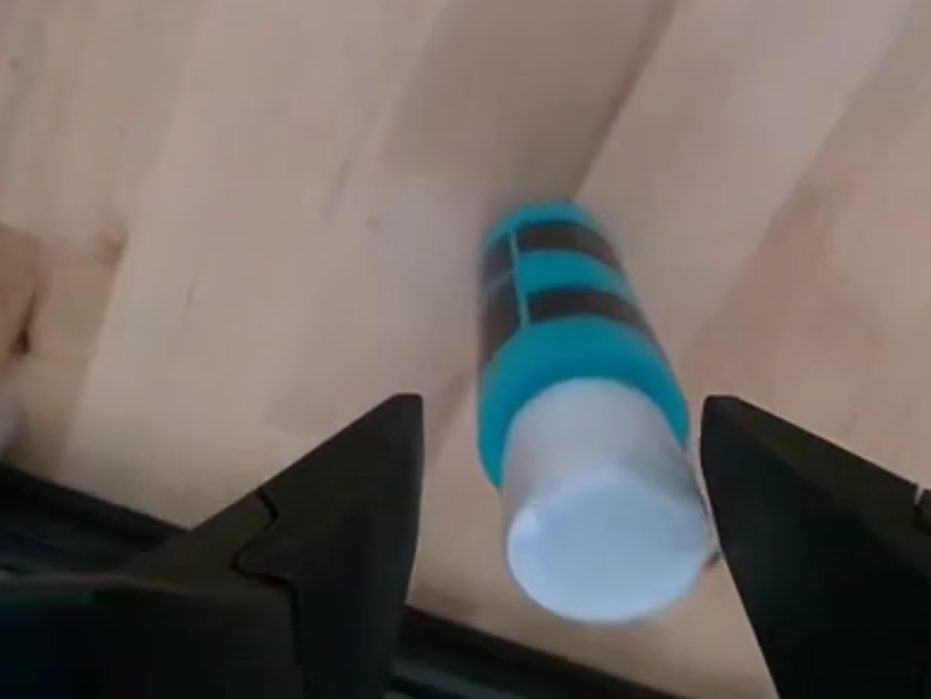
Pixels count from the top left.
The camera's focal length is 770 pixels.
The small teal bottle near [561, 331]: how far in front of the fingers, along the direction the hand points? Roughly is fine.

24 mm

